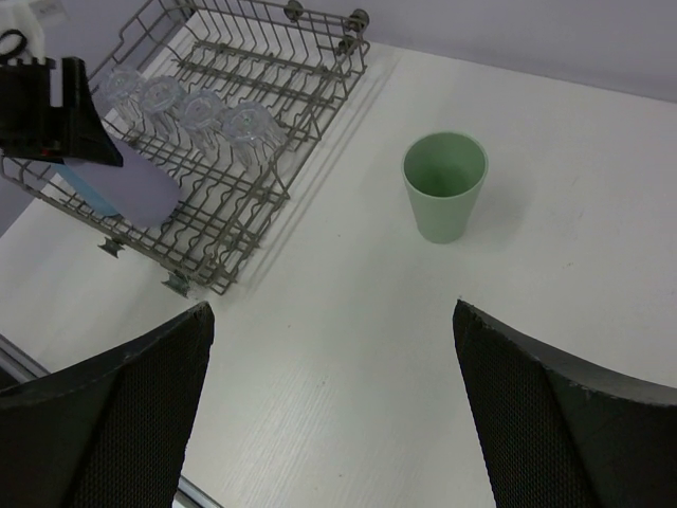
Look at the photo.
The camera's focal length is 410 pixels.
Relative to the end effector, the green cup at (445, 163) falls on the right.
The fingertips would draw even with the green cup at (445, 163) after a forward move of 310 millimetres.
